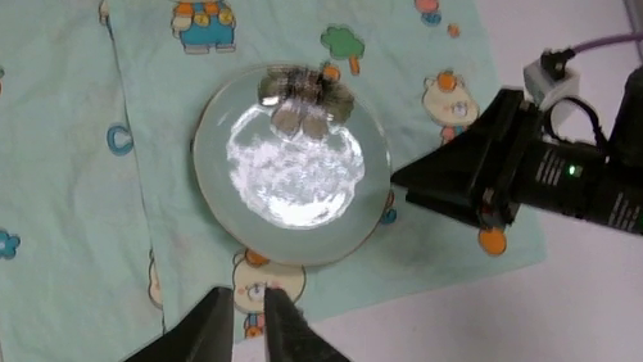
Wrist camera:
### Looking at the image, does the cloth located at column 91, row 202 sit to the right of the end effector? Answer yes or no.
No.

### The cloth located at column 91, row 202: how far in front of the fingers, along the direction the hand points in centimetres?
21.5cm.

